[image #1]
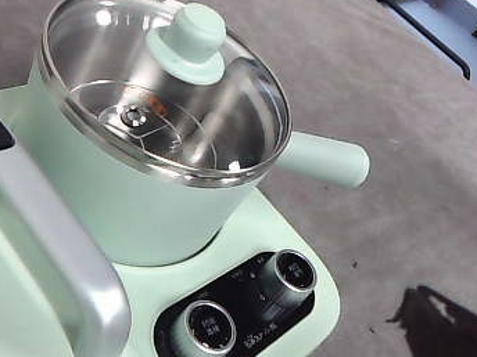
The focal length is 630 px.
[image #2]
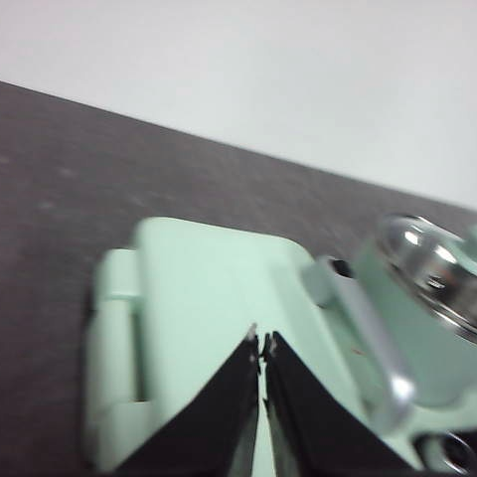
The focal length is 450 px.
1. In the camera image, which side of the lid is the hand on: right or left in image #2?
Left
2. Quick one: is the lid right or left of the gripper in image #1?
Left
